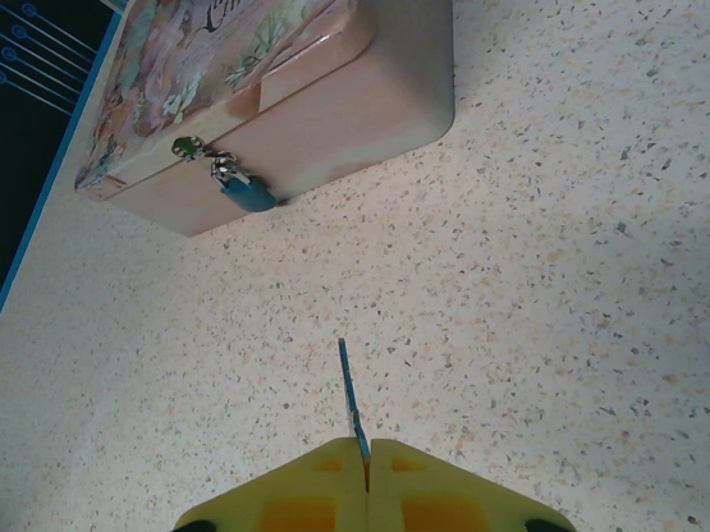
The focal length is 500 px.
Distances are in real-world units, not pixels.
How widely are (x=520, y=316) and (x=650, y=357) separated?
4.9cm

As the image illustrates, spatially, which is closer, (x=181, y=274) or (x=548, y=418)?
(x=548, y=418)

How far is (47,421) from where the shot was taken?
1.457 ft

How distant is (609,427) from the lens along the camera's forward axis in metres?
0.167

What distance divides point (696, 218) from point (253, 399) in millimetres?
229

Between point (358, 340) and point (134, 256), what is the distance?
280 millimetres

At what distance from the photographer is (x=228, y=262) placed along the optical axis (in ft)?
1.137

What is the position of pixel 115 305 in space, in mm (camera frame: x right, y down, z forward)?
(-208, 34, 436)

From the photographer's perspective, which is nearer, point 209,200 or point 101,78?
point 209,200

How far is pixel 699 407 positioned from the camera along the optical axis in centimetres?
15.4

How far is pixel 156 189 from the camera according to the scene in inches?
12.48

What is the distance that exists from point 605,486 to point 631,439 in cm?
1.8

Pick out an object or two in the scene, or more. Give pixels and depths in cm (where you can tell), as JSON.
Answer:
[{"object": "key", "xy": [351, 397]}, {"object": "tin", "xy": [372, 96], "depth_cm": 22.9}]

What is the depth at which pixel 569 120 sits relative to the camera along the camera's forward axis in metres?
0.218

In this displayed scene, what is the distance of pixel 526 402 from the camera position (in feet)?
0.616

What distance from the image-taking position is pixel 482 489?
0.071 m

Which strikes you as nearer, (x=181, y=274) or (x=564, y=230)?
(x=564, y=230)

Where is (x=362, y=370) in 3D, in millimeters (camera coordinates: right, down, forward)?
(4, 51, 242)
